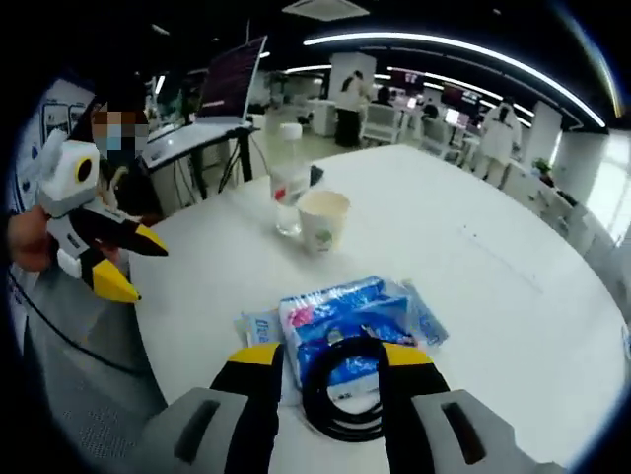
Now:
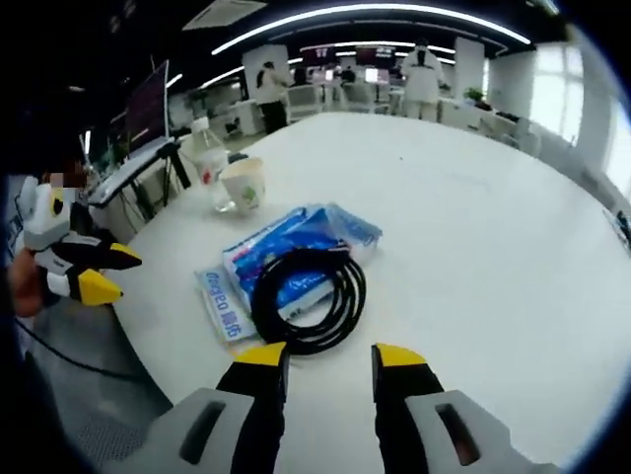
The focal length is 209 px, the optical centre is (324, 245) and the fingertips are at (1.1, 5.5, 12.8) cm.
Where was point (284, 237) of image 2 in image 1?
[355, 314]
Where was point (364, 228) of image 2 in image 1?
[432, 326]
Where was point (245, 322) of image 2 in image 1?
[289, 389]
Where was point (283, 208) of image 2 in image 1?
[354, 264]
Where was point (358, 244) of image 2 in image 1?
[423, 340]
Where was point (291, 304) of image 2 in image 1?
[341, 386]
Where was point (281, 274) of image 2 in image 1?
[341, 353]
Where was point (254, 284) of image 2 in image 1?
[313, 361]
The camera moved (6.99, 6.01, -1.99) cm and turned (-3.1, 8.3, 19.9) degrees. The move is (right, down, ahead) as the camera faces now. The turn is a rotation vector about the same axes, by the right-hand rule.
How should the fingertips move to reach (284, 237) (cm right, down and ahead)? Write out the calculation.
In image 1: (355, 314)
Lens distortion: small
With the camera's turn undone = (355, 314) rotated by (3.1, -8.3, -19.9) degrees = (344, 292)
Parallax in x = 344 - 284 = 60 px
Pixels from centre = 344 - 324 = 20 px
Depth = (focal length * move right - pixels from centre * move ahead) / parallax = (209 * 6.99 - 20 * (-1.99)) / 60 = (1460.91 - (-39.8)) / 60 = 1500.71 / 60 = 25.0 cm
Right of the camera = (x - centre x) * depth / focal length = (284 - 324) * 25.0 / 209 = -4.8 cm
Down from the camera = (y - centre y) * depth / focal length = (237 - 245) * 25.0 / 209 = -1.0 cm
From the fingertips = (right, down, depth) - fingertips = (-4.8, -1.0, 25.0) - (1.1, 5.5, 12.8) = (-5.9, -6.5, 12.2) cm
Would the fingertips close on that exact spot? no
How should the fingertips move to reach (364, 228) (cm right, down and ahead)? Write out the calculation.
In image 1: (432, 326)
Lens distortion: too large to triangulate
Depth by eye ~ 24.4 cm
Right of the camera = (x - centre x) * depth / focal length = (364 - 324) * 24.4 / 209 = 4.7 cm
Down from the camera = (y - centre y) * depth / focal length = (228 - 245) * 24.4 / 209 = -2.0 cm
From the fingertips = (right, down, depth) - fingertips = (4.7, -2.0, 24.4) - (1.1, 5.5, 12.8) = (3.6, -7.5, 11.6) cm
Would the fingertips close on that exact spot? no
